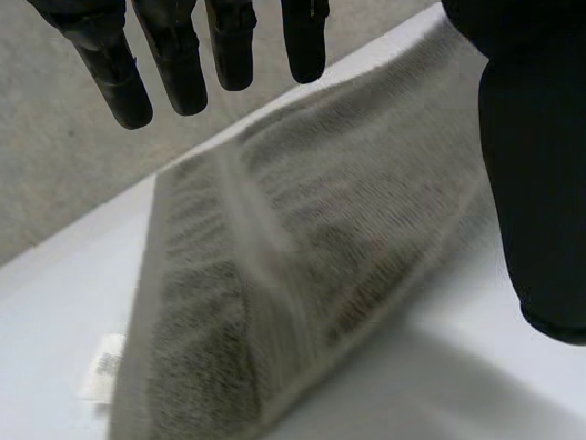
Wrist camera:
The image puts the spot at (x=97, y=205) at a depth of 63.0 cm.
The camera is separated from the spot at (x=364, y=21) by 74.0 cm.
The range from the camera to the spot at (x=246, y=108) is 69.0 cm.
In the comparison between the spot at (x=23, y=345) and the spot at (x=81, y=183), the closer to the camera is the spot at (x=23, y=345).
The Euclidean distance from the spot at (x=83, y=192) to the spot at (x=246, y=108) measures 26.6 cm.
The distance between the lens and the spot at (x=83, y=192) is 62.0 cm.
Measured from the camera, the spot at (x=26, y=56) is 55.7 cm away.
